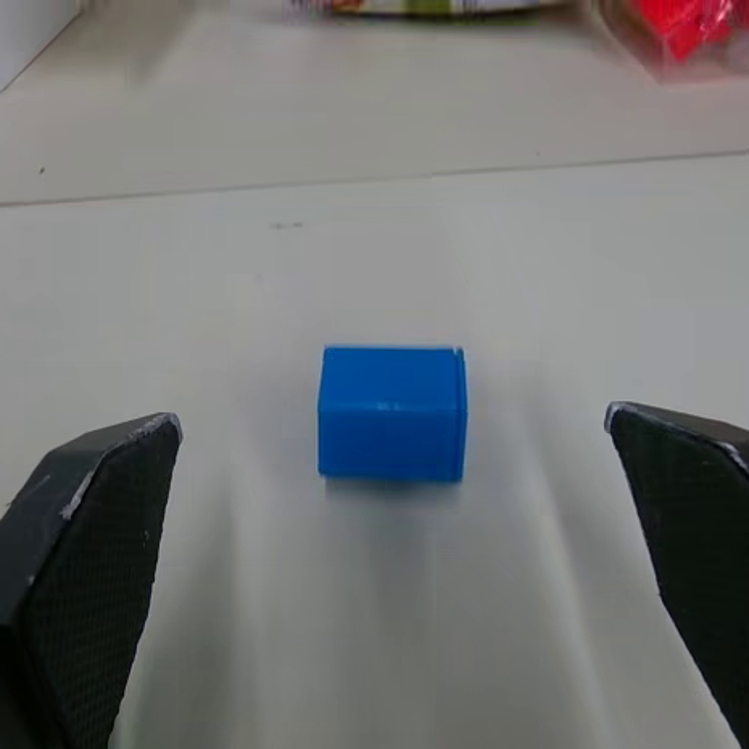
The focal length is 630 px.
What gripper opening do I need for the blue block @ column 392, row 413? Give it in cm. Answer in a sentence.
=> A grasp on the blue block @ column 392, row 413 requires a jaw opening of about 3.0 cm.
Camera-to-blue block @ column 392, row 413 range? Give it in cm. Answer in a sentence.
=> The distance from the camera to the blue block @ column 392, row 413 is 12.8 cm.
